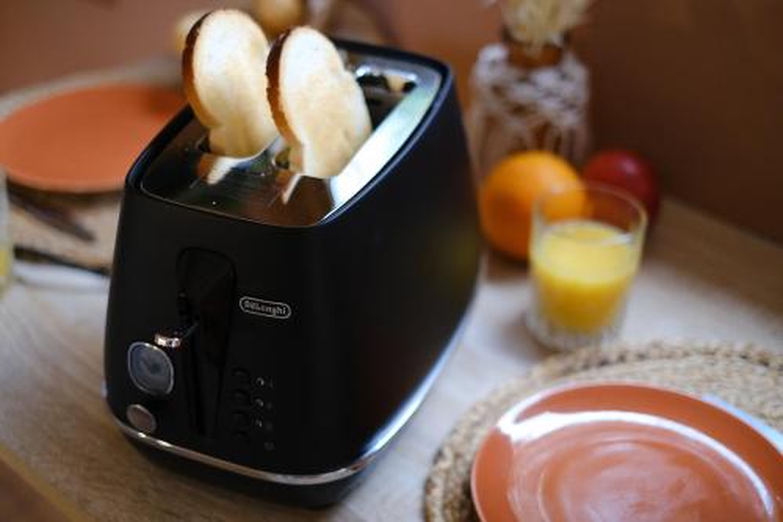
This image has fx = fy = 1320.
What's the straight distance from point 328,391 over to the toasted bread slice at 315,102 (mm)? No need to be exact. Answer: 165
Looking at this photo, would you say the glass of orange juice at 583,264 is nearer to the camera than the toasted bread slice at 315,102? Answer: No.
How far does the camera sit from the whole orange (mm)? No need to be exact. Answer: 926
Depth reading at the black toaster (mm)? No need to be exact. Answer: 691
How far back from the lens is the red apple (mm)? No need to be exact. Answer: 962
